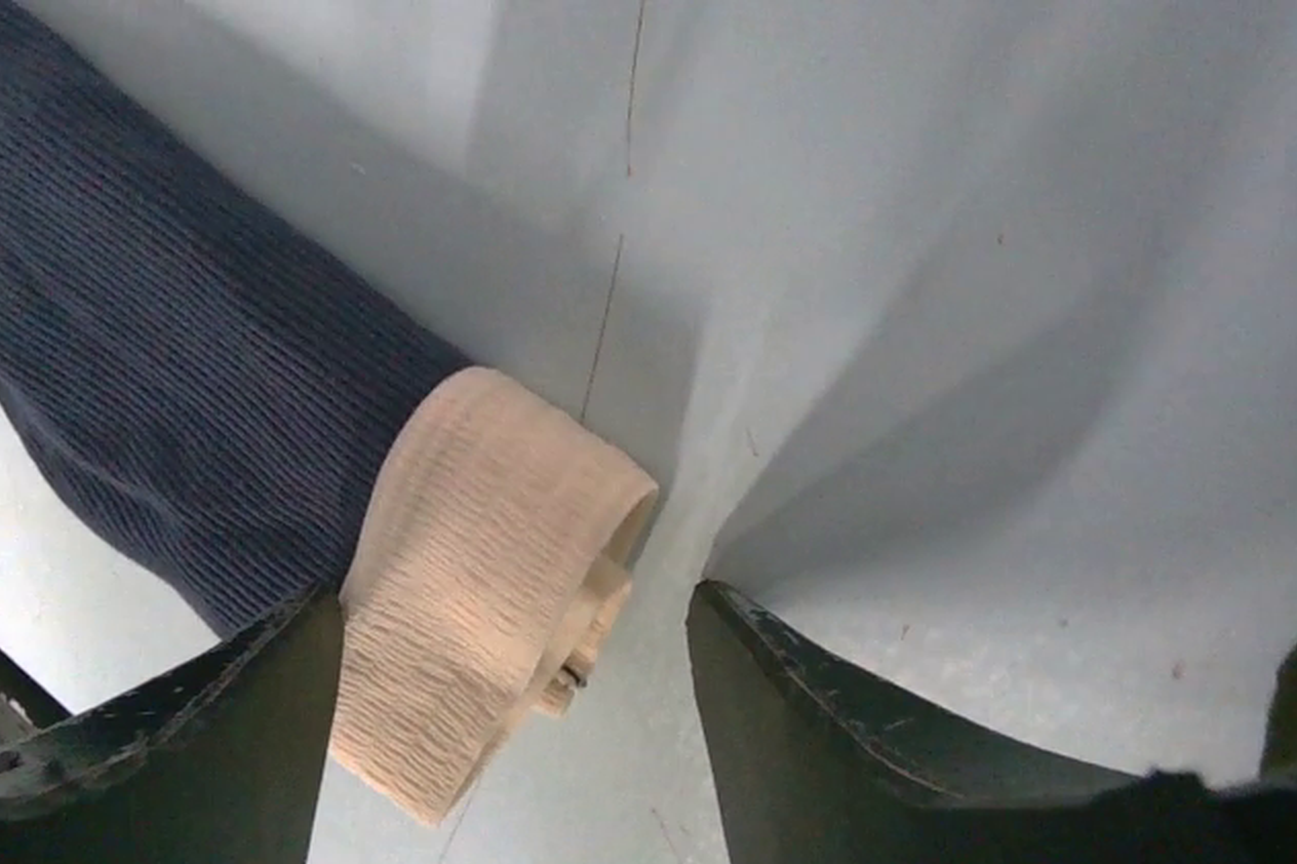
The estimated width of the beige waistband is 4.6 cm.
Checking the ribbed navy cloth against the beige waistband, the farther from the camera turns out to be the ribbed navy cloth.
